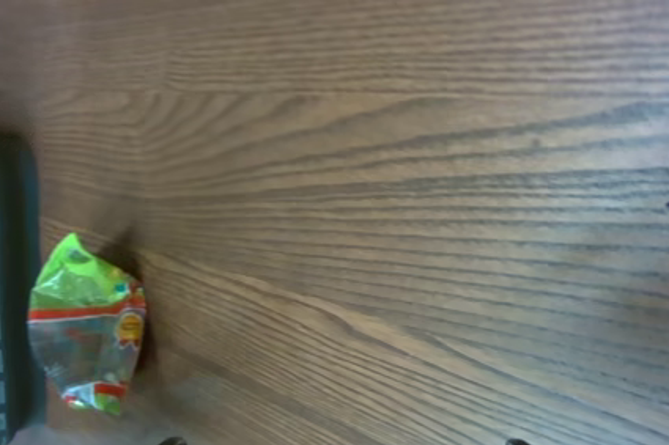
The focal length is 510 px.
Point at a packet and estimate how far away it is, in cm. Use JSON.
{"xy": [85, 304], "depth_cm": 41.0}
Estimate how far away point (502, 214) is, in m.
0.238
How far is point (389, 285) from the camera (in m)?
0.281
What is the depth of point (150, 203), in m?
0.405
